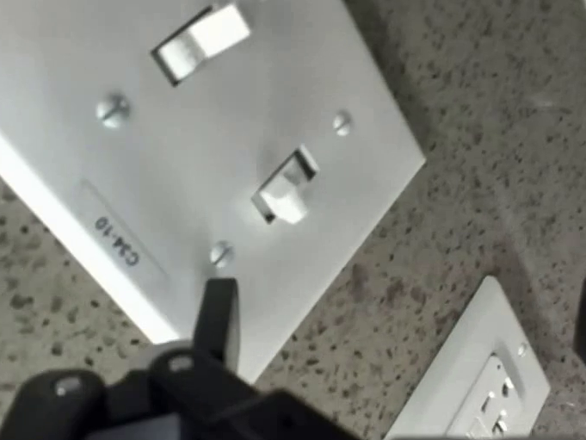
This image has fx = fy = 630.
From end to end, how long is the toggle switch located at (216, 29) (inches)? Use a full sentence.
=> Taking its longest dimension, the toggle switch located at (216, 29) measures about 1 inch.
